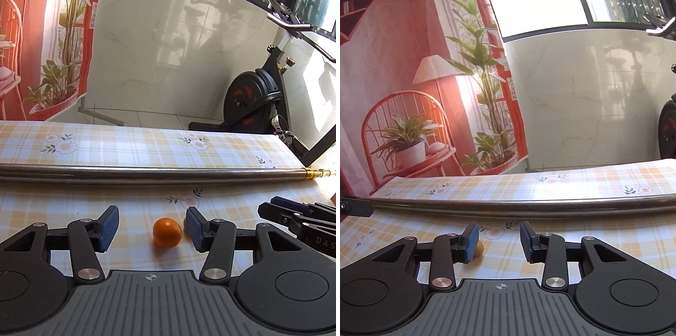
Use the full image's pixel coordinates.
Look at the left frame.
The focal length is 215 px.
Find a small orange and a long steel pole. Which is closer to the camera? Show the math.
Small orange: at (168, 232), depth ~ 24.0 cm
Long steel pole: at (127, 174), depth ~ 30.4 cm
Depths: 24.0 < 30.4
Closer to the camera: small orange
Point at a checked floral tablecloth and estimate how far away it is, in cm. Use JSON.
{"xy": [41, 201], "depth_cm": 26.1}
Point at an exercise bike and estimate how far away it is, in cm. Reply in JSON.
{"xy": [256, 101], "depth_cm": 108.6}
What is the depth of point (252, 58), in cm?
135.3
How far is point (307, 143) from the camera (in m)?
1.036
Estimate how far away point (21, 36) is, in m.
0.531
